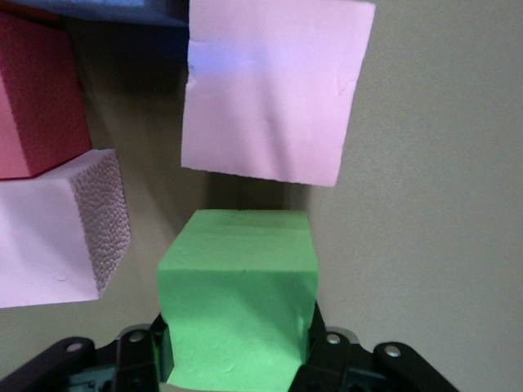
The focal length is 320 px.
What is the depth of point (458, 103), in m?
0.159
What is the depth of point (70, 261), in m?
0.140
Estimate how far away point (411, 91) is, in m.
0.159
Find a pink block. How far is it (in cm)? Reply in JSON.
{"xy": [274, 91], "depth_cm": 10.8}
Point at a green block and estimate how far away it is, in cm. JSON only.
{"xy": [237, 285], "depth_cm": 11.2}
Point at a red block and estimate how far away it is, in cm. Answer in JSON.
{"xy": [37, 99], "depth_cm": 13.1}
